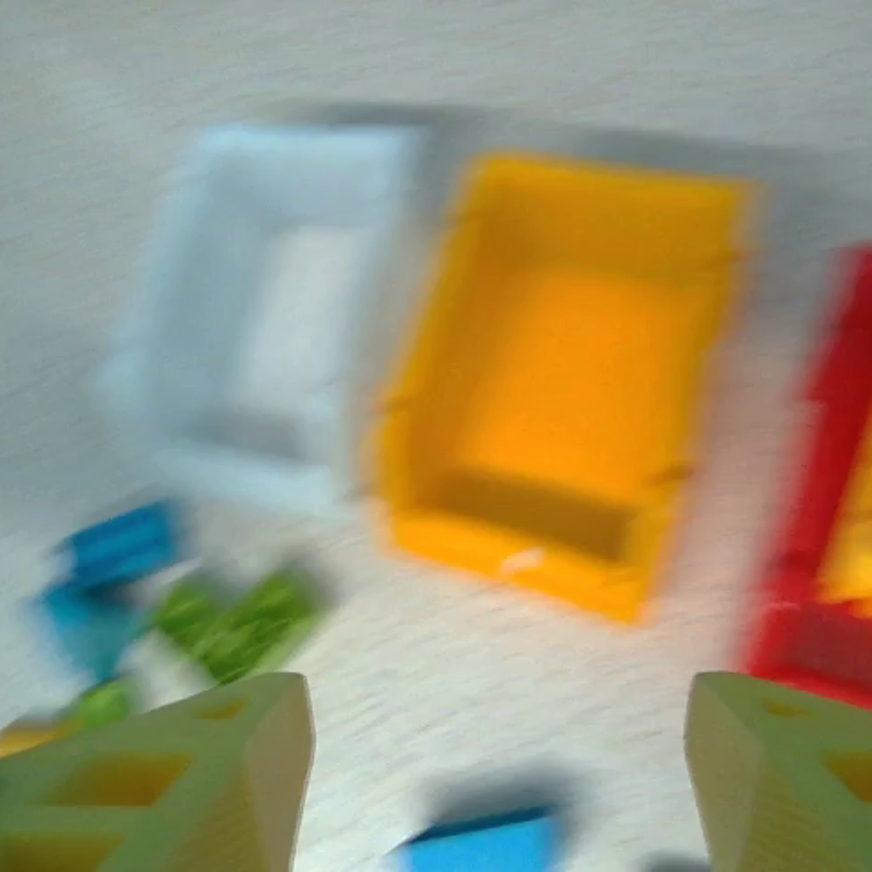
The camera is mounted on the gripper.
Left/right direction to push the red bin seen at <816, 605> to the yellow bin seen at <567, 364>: left.
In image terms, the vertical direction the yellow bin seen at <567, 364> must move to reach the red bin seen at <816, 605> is down.
